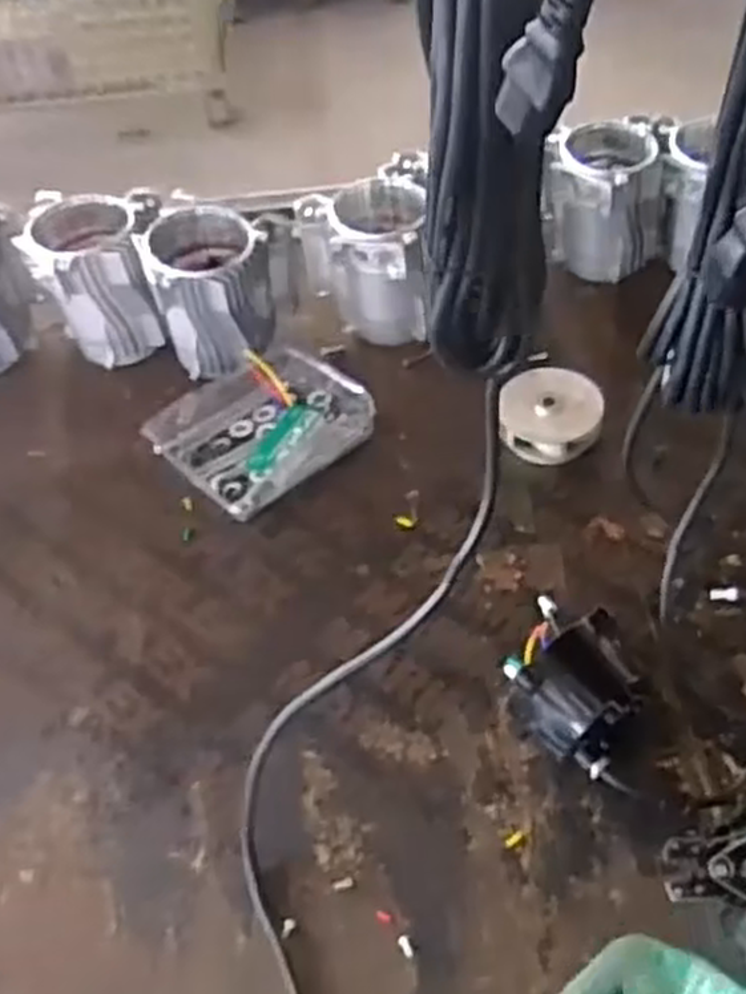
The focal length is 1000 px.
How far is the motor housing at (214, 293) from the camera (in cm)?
97.4
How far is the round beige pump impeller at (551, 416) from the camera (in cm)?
93.6
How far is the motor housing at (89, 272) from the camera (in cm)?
99.6
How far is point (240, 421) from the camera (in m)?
0.92
